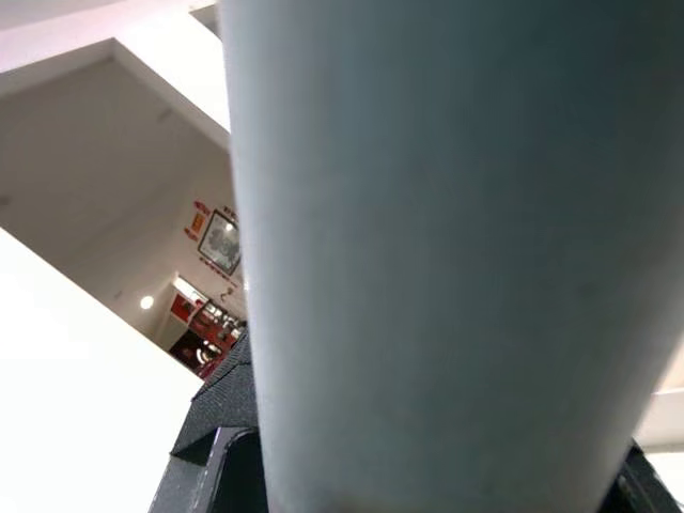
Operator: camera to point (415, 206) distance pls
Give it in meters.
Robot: 0.040 m
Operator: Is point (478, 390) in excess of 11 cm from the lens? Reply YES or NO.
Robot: NO
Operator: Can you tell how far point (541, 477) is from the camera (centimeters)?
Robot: 5.7 cm
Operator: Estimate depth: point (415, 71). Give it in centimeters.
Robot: 3.7 cm
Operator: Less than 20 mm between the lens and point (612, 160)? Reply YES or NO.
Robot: NO
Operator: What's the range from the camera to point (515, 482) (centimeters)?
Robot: 5.7 cm
